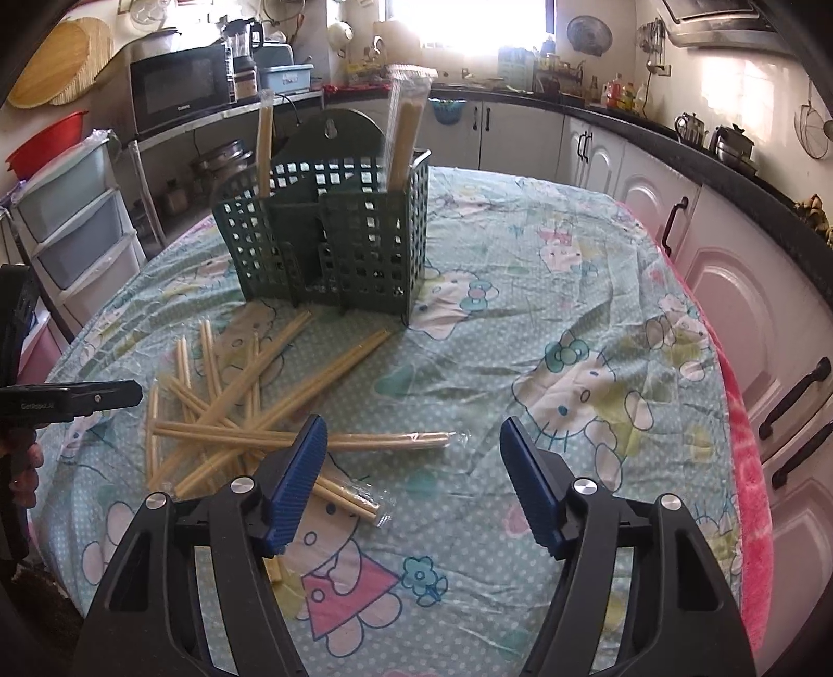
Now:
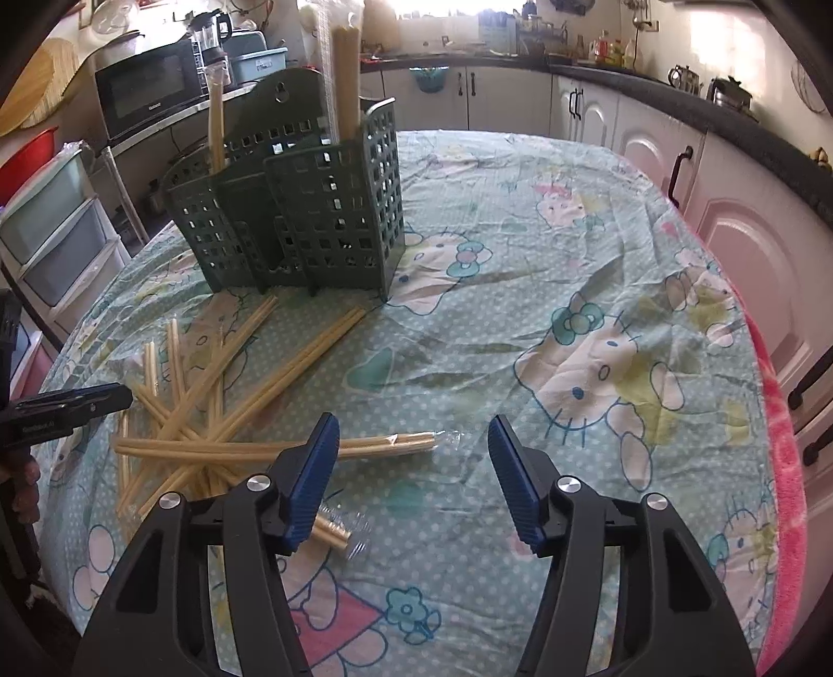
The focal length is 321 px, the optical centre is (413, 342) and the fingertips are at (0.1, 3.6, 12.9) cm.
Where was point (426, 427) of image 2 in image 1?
[440, 429]
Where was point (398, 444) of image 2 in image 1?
[418, 440]
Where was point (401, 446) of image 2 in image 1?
[420, 442]
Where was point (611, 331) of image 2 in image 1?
[595, 363]
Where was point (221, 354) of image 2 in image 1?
[259, 357]
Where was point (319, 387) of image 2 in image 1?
[351, 392]
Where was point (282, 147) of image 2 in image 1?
[325, 179]
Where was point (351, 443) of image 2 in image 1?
[379, 438]
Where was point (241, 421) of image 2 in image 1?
[281, 415]
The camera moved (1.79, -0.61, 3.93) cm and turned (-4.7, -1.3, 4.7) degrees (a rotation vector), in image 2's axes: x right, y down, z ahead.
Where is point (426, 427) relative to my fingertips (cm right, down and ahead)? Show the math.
Same point in image 1: (440, 429)
Lens distortion: small
With the camera's turn undone = (440, 429) rotated by (4.7, 1.3, -4.7) degrees = (453, 399)
Disparity in y = 399 - 427 = -28 px
Pixels from centre = 399 - 342 = 57 px
Depth = (focal length · move down - pixels from centre · move ahead) / disparity = (321 · (-0.61) - 57 · 3.93) / (-28) = (-195.81 - 224.01) / (-28) = -419.82 / (-28) = 15.0 cm
Right of the camera = (x - centre x) · depth / focal length = (426 - 413) · 15.0 / 321 = 0.6 cm
Down from the camera = (y - centre y) · depth / focal length = (427 - 342) · 15.0 / 321 = 4.0 cm
Offset = (right, down, depth) - fingertips = (0.6, 4.0, 15.0) - (0.1, 3.6, 12.9) = (0.5, 0.4, 2.1) cm
Would the fingertips close on that exact spot? no
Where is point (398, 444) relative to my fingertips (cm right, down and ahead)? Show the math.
Same point in image 1: (418, 440)
Lens distortion: small
With the camera's turn undone = (418, 440) rotated by (4.7, 1.3, -4.7) degrees = (432, 411)
Disparity in x = 432 - 398 = 34 px
Pixels from centre = 432 - 413 = 19 px
Depth = (focal length · move right - pixels from centre · move ahead) / disparity = (321 · 1.79 - 19 · 3.93) / 34 = (574.59 - 74.67) / 34 = 499.92 / 34 = 14.7 cm
Right of the camera ≈ -0.7 cm
Down from the camera ≈ 4.9 cm
Offset = (right, down, depth) - fingertips = (-0.7, 4.9, 14.7) - (0.1, 3.6, 12.9) = (-0.8, 1.3, 1.8) cm
Would the fingertips close on that exact spot? maybe
